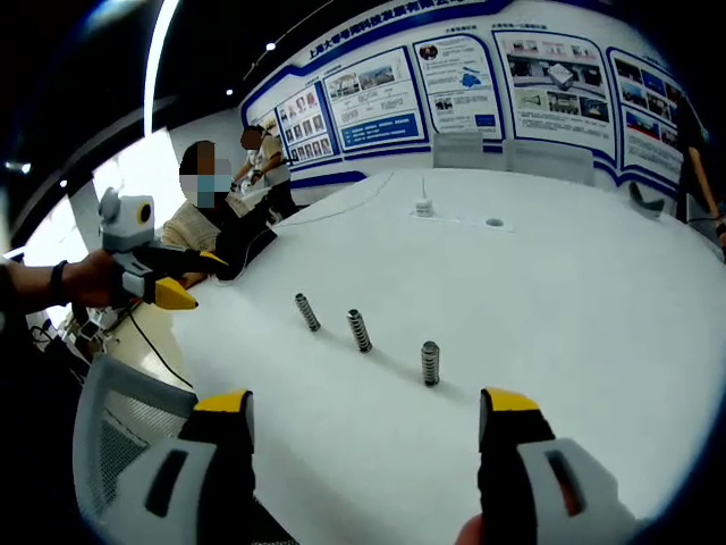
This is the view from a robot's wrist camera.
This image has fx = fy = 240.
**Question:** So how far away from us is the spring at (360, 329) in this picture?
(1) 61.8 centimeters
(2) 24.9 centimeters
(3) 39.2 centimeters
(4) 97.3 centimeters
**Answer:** 2

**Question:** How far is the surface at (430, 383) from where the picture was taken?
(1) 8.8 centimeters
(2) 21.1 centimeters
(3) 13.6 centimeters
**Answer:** 2

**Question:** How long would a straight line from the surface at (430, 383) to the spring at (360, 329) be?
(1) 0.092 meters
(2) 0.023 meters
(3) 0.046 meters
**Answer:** 1

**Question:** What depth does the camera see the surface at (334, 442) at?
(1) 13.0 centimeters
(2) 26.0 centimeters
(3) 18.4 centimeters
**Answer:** 3

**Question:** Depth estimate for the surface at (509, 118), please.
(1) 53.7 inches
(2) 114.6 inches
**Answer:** 1

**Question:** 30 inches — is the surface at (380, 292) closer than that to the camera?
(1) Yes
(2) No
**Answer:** 1

